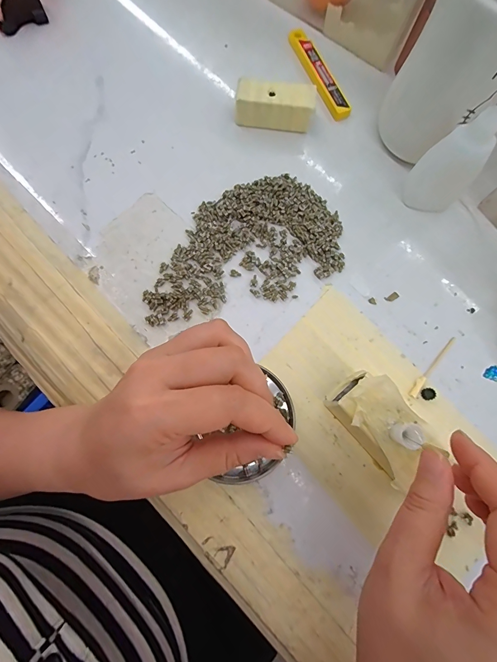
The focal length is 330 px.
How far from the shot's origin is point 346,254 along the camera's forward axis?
270mm

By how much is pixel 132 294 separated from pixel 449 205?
271mm

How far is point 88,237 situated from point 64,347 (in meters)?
0.092

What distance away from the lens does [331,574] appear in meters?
0.215

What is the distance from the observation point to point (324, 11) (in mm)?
313

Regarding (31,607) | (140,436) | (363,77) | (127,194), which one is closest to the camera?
(140,436)

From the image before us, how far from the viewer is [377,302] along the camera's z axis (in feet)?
0.855

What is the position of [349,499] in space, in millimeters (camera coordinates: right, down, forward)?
(69, 114, 225)

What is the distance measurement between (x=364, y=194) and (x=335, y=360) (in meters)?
0.148

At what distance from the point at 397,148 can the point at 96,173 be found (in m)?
0.258

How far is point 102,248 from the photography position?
0.264m

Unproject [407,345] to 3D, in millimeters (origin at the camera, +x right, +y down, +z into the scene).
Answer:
(122, 11, 254)

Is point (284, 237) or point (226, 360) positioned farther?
point (284, 237)

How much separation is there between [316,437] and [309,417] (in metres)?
0.014

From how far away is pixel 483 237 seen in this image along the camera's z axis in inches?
11.03

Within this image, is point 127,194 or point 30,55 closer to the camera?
point 127,194

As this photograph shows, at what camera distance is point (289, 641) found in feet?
0.669

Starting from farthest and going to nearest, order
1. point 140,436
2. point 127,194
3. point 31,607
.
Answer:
point 127,194
point 31,607
point 140,436

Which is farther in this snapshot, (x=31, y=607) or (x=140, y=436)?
(x=31, y=607)

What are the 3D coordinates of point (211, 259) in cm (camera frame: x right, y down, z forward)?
(-2.9, -5.6, 26.0)

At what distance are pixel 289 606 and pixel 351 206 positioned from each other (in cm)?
29.4

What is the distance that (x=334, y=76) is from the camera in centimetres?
30.4

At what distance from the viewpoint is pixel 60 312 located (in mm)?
241
